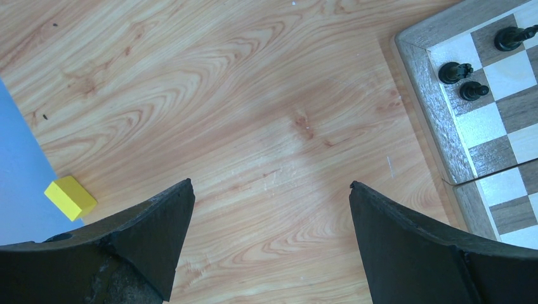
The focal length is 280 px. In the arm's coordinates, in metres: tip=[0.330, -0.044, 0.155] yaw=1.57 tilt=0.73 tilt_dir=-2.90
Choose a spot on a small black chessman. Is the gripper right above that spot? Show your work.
Small black chessman: pixel (512, 35)
Going straight down, the gripper lands at: (301, 147)
Gap right in the image ≈ 0.161 m
Gap up in the image ≈ 0.098 m
Image right, in the arm's axes = (cos(yaw), sin(yaw)) = (cos(1.57), sin(1.57)) = (0.001, 1.000)
Image up, in the arm's axes = (-sin(yaw), cos(yaw)) = (-1.000, 0.001)
Move = gap right × image right + gap up × image up = 0.161 × (0.001, 1.000) + 0.098 × (-1.000, 0.001) = (-0.098, 0.161) m
New position = tip + move = (0.330, -0.044) + (-0.098, 0.161) = (0.232, 0.117) m
Length of the move = √((-0.098)² + 0.161²) = 0.188 m
Lined up (within 0.02 m)? 0.188 ≥ 0.02, so no
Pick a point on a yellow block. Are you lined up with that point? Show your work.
Yellow block: pixel (70, 196)
Going straight down, the gripper lands at: (301, 147)
Gap right in the image ≈ -0.276 m
Gap up in the image ≈ -0.069 m
Image right, in the arm's axes = (cos(yaw), sin(yaw)) = (cos(1.57), sin(1.57)) = (0.001, 1.000)
Image up, in the arm's axes = (-sin(yaw), cos(yaw)) = (-1.000, 0.001)
Move = gap right × image right + gap up × image up = -0.276 × (0.001, 1.000) + (-0.069) × (-1.000, 0.001) = (0.069, -0.276) m
New position = tip + move = (0.330, -0.044) + (0.069, -0.276) = (0.399, -0.320) m
Length of the move = √(0.069² + (-0.276)²) = 0.284 m
Lined up (within 0.02 m)? 0.284 ≥ 0.02, so no
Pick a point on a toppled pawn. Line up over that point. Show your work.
Toppled pawn: pixel (454, 71)
Going straight down, the gripper lands at: (301, 147)
Gap right in the image ≈ 0.122 m
Gap up in the image ≈ 0.071 m
Image right, in the arm's axes = (cos(yaw), sin(yaw)) = (cos(1.57), sin(1.57)) = (0.001, 1.000)
Image up, in the arm's axes = (-sin(yaw), cos(yaw)) = (-1.000, 0.001)
Move = gap right × image right + gap up × image up = 0.122 × (0.001, 1.000) + 0.071 × (-1.000, 0.001) = (-0.071, 0.122) m
New position = tip + move = (0.330, -0.044) + (-0.071, 0.122) = (0.259, 0.078) m
Length of the move = √((-0.071)² + 0.122²) = 0.141 m
Lined up before the move (within 0.02 m)? 0.141 ≥ 0.02, so no
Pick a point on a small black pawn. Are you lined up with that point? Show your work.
Small black pawn: pixel (473, 90)
Going straight down, the gripper lands at: (301, 147)
Gap right in the image ≈ 0.141 m
Gap up in the image ≈ 0.058 m
Image right, in the arm's axes = (cos(yaw), sin(yaw)) = (cos(1.57), sin(1.57)) = (0.001, 1.000)
Image up, in the arm's axes = (-sin(yaw), cos(yaw)) = (-1.000, 0.001)
Move = gap right × image right + gap up × image up = 0.141 × (0.001, 1.000) + 0.058 × (-1.000, 0.001) = (-0.058, 0.141) m
New position = tip + move = (0.330, -0.044) + (-0.058, 0.141) = (0.272, 0.097) m
Length of the move = √((-0.058)² + 0.141²) = 0.152 m
Lined up (within 0.02 m)? 0.152 ≥ 0.02, so no
